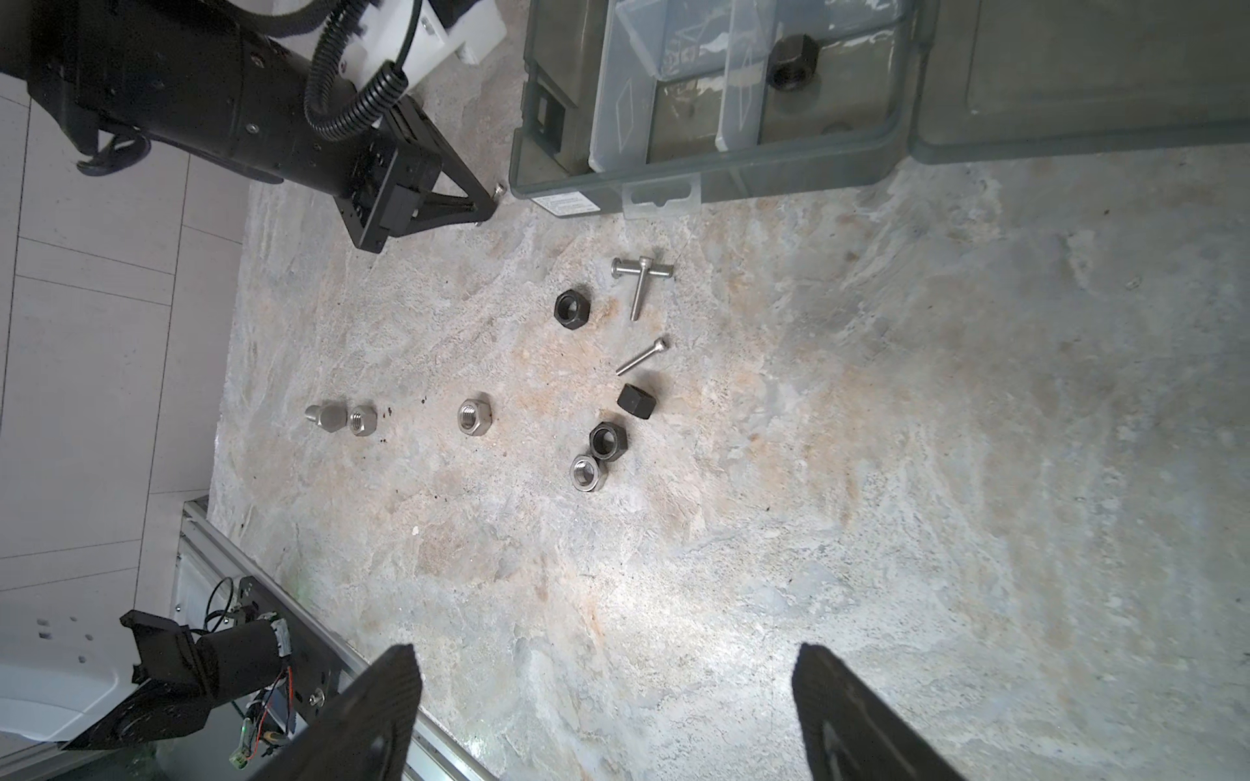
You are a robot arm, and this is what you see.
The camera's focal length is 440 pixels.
Operator: The black nut at (791, 60) and the silver nut at (475, 418): which of them is farther from the lens?
A: the silver nut B: the black nut
Robot: A
Operator: check: width of the black nut at (791, 60) < 1 centimetre?
A: No B: Yes
Robot: A
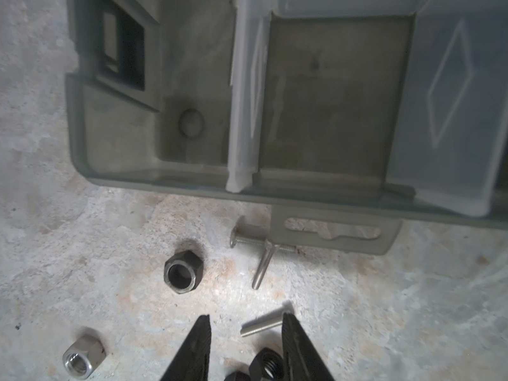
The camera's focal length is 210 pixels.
Operator: The silver nut at (83, 356) and the black nut at (183, 270): which of them is farther from the lens?
A: the silver nut B: the black nut
Robot: A
